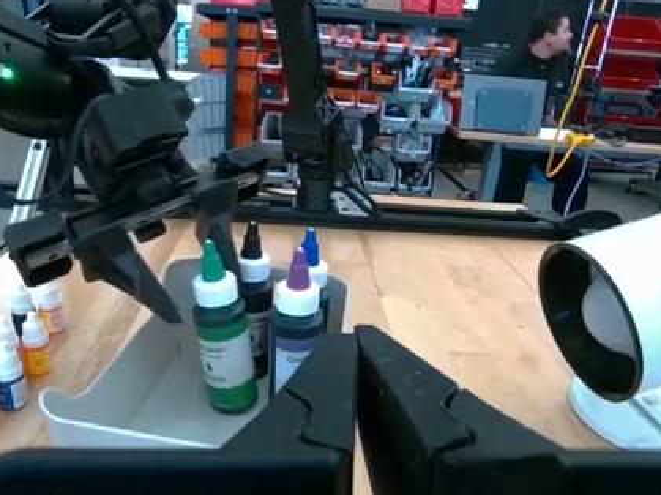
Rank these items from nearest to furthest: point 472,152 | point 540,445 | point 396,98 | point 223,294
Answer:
1. point 540,445
2. point 223,294
3. point 396,98
4. point 472,152

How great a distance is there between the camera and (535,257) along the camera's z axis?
68.3 centimetres

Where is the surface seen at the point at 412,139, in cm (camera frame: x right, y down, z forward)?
(34.6, -46.0, 222.7)

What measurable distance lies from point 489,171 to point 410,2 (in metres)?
0.896

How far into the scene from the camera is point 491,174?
8.454 feet

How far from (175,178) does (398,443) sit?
0.301 metres

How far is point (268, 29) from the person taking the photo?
2.233 metres

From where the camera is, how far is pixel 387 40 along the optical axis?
2.157 meters

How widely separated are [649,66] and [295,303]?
4.309 m

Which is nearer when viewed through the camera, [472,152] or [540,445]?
[540,445]

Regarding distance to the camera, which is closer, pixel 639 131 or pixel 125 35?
pixel 125 35

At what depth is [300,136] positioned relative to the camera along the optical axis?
675 mm

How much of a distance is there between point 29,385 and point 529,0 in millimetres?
3879

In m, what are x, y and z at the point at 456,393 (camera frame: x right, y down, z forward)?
(0.018, 0.021, 0.075)

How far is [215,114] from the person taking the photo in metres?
2.616

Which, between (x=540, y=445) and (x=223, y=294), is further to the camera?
(x=223, y=294)

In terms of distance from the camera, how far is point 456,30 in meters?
2.159

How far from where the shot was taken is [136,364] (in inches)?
13.15

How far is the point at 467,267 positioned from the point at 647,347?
0.342 meters

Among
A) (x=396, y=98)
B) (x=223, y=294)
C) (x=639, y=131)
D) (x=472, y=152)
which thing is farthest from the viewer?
(x=472, y=152)

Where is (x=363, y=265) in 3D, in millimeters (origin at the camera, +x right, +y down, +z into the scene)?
(38, 22, 614)

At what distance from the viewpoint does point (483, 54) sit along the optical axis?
3.524 metres

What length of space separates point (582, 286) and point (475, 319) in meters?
0.151
